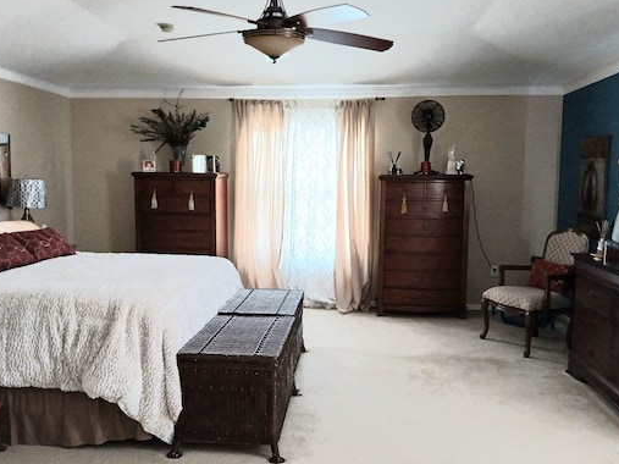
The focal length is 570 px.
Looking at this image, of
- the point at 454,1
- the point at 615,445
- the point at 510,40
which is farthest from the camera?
the point at 510,40

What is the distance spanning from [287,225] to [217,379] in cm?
360

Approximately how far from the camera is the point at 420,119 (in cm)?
617

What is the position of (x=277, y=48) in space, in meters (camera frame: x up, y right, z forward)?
(0.95, -0.16, 2.96)

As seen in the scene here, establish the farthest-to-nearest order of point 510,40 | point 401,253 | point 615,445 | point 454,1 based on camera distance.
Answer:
point 401,253, point 510,40, point 454,1, point 615,445

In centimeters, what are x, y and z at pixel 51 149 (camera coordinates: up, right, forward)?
(90, -281, 617)

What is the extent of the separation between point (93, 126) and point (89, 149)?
10.6 inches

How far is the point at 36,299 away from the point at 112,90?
4.02m

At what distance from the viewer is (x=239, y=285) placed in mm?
4717

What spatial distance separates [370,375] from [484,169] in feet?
10.0

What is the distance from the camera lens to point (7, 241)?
3934 mm

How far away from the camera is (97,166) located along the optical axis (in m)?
6.56

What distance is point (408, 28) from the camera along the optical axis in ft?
14.9

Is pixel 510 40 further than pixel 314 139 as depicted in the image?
No

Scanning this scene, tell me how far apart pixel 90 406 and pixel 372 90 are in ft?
14.7

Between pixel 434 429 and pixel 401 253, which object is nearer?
pixel 434 429

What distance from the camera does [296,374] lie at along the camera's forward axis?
4.22 m

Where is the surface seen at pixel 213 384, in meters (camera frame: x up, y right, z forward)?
(-0.80, -0.51, 2.96)

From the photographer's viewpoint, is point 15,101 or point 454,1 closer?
point 454,1

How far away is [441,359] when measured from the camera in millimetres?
4603

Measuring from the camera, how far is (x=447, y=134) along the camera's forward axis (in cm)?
626

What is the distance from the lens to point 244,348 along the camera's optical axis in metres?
3.05

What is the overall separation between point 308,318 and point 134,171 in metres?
2.58
